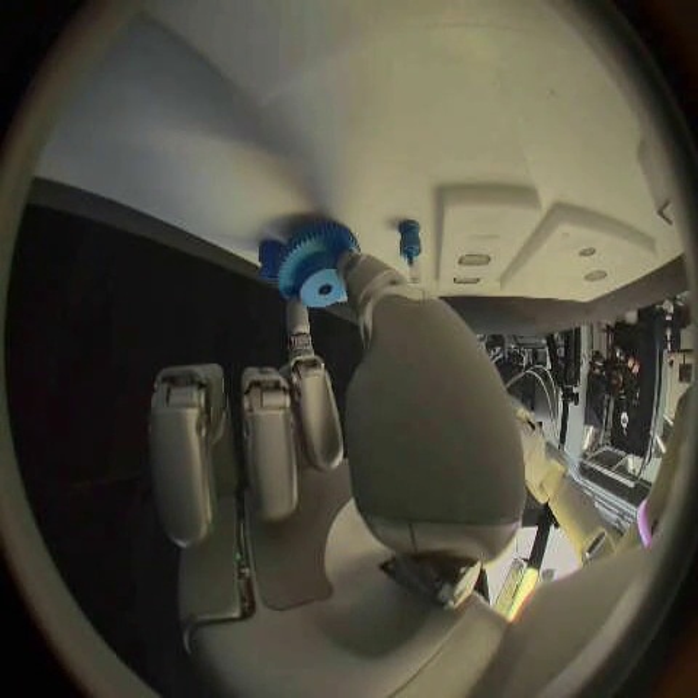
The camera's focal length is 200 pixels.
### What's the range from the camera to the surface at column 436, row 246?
125 mm

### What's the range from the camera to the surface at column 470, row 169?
62 mm

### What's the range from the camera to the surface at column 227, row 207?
94 mm

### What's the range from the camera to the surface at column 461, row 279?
160 mm

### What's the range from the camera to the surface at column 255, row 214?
105 mm

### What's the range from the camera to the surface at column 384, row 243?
137 mm

